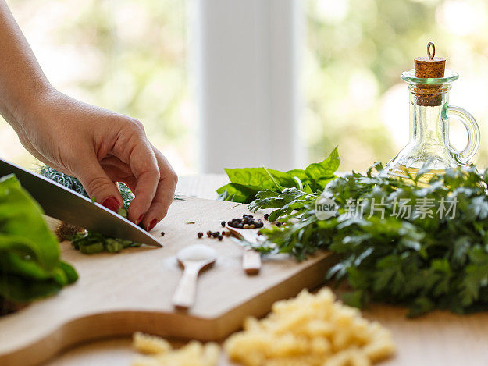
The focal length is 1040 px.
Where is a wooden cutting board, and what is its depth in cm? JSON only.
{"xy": [136, 298], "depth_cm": 80.4}
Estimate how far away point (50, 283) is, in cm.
79.5
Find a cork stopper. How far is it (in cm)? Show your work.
Location: (429, 72)
Opposite edges: (428, 105), (430, 42)
Apparent size = √((430 - 428)² + (105 - 42)²) = 63 px
True size ≈ 5.9 cm
Depth = focal length · true size / apparent size = 1040 · 5.9 / 63 = 97.4 cm
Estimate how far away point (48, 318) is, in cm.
76.6
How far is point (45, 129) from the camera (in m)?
1.024
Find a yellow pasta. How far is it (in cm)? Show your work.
Location: (310, 339)
Opposite edges: (224, 344), (391, 338)
Apparent size = √((391 - 224)² + (344 - 338)²) = 167 px
True size ≈ 11.8 cm
Depth = focal length · true size / apparent size = 1040 · 11.8 / 167 = 73.5 cm
